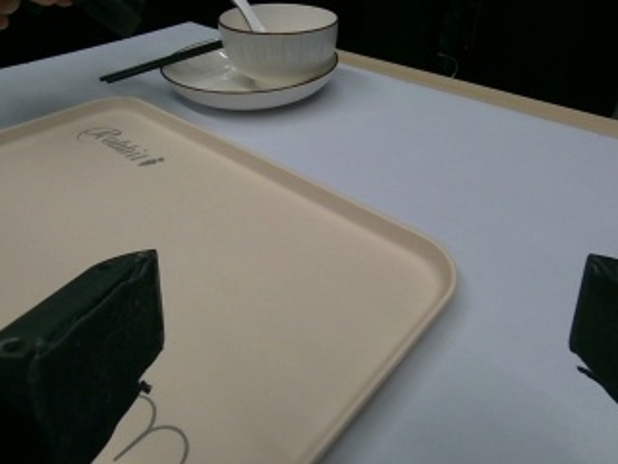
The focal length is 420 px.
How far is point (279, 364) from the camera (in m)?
0.20
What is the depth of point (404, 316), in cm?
21.7
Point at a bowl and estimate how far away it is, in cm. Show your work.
Pixel: (282, 55)
Opposite edges: (223, 43), (335, 43)
Apparent size = 335 − 223 = 112 px
Actual size ≈ 10.5 cm
Distance from the camera = focal length × actual size ÷ apparent size = 420 × 10.5 ÷ 112 = 39.4 cm
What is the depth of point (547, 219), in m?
0.28
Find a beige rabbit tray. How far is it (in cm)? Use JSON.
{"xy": [308, 287], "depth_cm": 23.3}
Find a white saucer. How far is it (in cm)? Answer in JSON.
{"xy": [253, 95], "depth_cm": 37.3}
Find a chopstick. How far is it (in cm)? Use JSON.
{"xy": [143, 68], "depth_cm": 44.4}
